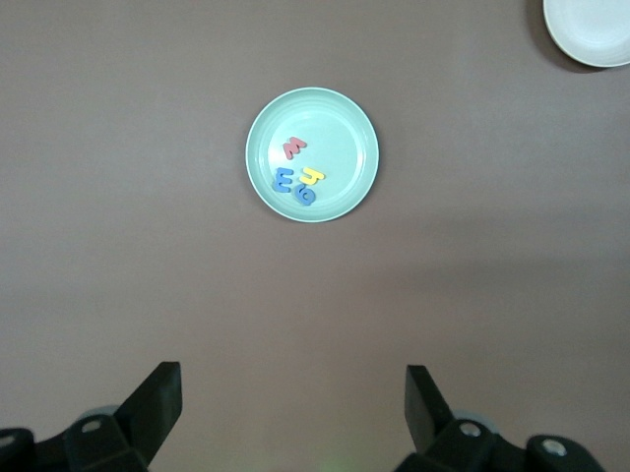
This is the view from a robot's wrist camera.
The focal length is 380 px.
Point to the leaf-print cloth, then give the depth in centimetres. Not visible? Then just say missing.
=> missing
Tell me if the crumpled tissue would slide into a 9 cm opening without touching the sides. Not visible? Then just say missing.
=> missing
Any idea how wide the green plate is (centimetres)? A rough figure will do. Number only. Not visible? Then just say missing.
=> 20
